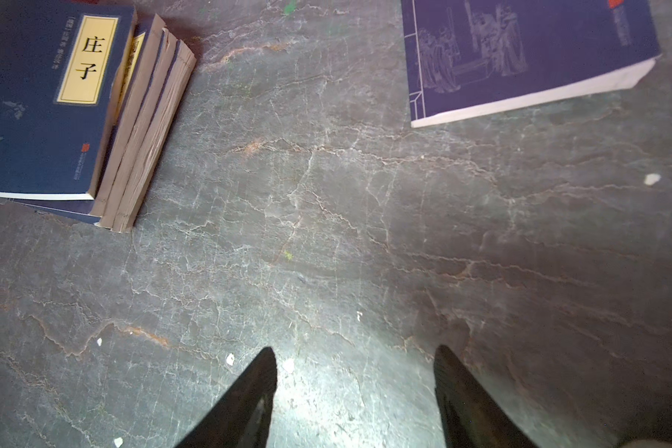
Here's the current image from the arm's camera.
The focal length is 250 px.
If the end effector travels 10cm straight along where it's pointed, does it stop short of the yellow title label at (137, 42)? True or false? True
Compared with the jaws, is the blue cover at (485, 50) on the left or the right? Right
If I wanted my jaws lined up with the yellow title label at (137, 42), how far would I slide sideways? Left 20.0cm
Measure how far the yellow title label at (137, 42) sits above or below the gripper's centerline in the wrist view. Up 12.2cm
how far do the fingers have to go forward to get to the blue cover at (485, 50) 14.1cm
